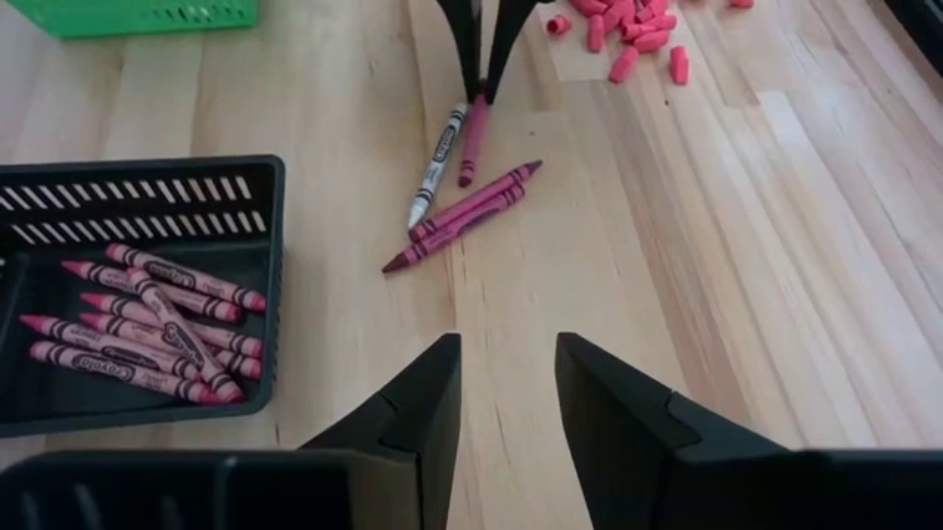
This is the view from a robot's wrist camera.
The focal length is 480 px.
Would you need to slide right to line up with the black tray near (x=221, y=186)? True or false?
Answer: false
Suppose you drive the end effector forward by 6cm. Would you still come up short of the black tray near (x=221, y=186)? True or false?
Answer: true
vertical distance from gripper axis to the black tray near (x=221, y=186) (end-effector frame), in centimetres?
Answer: up by 1.4cm
